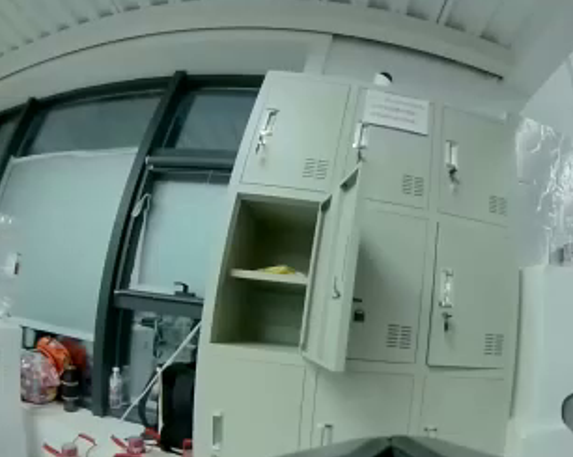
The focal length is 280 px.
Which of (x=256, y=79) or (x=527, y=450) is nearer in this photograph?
(x=527, y=450)

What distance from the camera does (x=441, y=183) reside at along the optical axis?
780 millimetres

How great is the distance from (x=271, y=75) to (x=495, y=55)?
4.608ft

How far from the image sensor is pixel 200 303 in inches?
58.91

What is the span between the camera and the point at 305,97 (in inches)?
37.47

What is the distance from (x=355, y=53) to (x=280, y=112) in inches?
42.91

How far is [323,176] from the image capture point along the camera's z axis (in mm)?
839

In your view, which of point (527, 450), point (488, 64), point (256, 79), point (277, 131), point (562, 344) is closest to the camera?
point (527, 450)

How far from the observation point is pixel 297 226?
1132 millimetres

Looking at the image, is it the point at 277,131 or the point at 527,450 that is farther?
the point at 277,131

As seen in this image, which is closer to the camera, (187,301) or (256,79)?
(187,301)

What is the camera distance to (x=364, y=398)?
0.608 m

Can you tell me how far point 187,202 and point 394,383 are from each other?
1548mm

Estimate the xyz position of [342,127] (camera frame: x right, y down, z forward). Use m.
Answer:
(0.161, -0.321, 0.891)

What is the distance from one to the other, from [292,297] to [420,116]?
2.711 ft

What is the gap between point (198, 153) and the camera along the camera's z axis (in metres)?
1.777

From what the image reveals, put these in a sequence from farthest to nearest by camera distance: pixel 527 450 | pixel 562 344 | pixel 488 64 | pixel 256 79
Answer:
pixel 256 79 > pixel 488 64 > pixel 562 344 > pixel 527 450

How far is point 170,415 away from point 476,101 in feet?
7.482

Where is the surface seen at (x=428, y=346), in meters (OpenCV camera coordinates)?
(0.361, 0.303, 0.624)

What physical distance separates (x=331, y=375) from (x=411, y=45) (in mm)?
1898

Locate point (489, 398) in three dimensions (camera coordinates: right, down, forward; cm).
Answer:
(54.1, 46.0, 53.6)

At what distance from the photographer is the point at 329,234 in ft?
2.224

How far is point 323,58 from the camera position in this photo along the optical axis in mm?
1625
